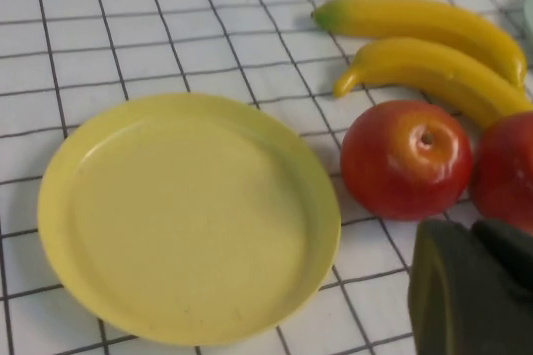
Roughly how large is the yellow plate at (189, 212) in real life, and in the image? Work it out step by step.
Real size ≈ 18.5 cm
Opposite edges: (38, 219), (339, 219)
Size in the image = 339 − 38 = 301 px
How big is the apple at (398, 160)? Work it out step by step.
Real size ≈ 7.9 cm
Opposite edges: (341, 160), (471, 160)
Size in the image = 471 − 341 = 130 px
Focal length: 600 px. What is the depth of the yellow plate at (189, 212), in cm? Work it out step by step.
Distance = focal length × real size ÷ size in the image = 600 × 18.5 ÷ 301 = 36.9 cm
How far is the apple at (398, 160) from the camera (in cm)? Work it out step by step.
Distance = focal length × real size ÷ size in the image = 600 × 7.9 ÷ 130 = 36.5 cm
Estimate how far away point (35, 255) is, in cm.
36.1
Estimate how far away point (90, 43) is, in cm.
49.0
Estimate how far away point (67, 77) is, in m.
0.46
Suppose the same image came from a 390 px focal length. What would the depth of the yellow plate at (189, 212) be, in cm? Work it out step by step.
Distance = focal length × real size ÷ size in the image = 390 × 18.5 ÷ 301 = 24.0 cm
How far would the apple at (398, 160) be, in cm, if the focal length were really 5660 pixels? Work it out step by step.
Distance = focal length × real size ÷ size in the image = 5660 × 7.9 ÷ 130 = 344.0 cm
